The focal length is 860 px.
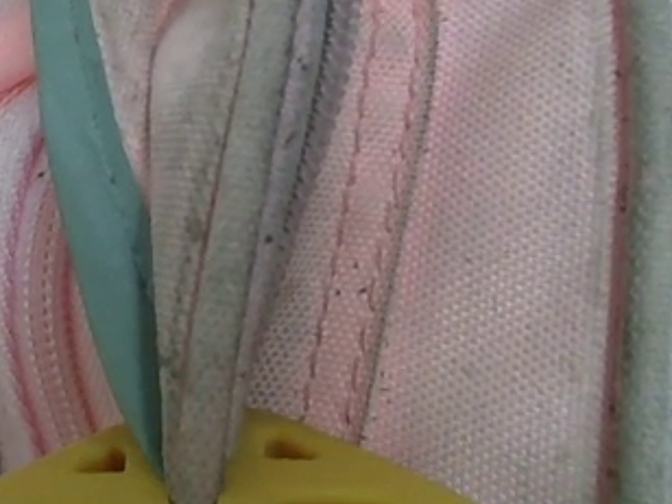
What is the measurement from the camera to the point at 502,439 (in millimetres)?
102

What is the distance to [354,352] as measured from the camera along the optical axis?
0.103 m

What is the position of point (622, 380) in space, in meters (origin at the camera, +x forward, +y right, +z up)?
(0.103, 0.031, -0.014)

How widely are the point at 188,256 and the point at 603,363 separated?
4.9 centimetres

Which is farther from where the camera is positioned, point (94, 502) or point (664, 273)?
point (664, 273)

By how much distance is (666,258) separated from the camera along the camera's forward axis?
0.105 meters

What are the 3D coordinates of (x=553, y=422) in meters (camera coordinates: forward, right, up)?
(0.103, 0.023, -0.018)

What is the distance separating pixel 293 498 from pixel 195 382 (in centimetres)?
1.6

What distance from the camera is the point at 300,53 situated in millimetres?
92

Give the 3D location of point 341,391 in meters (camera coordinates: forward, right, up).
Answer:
(0.102, 0.000, -0.016)

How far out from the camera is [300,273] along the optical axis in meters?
0.104

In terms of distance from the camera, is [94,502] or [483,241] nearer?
[94,502]

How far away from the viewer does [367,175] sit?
0.358 ft

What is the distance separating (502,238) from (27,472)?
2.39 inches

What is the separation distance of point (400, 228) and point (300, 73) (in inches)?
1.00

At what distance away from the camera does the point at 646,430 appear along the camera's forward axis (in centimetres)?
10.2

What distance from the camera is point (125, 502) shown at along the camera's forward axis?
7.2 cm

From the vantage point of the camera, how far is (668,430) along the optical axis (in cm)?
10.2
